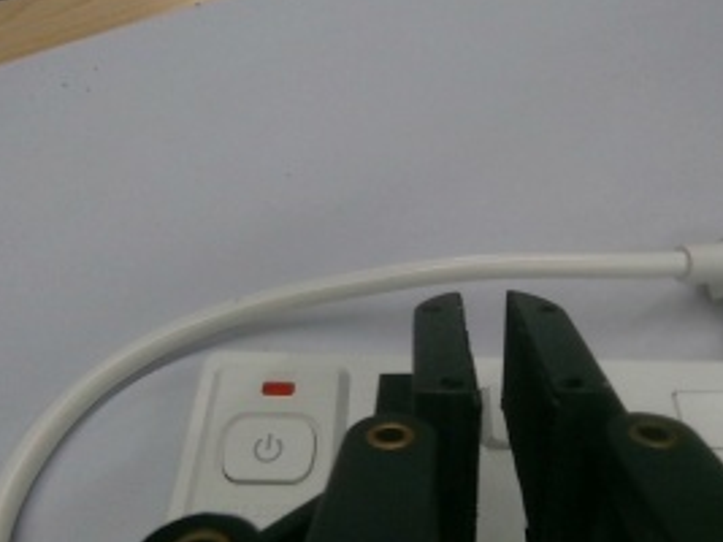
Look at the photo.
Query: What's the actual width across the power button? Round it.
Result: About 2 centimetres.
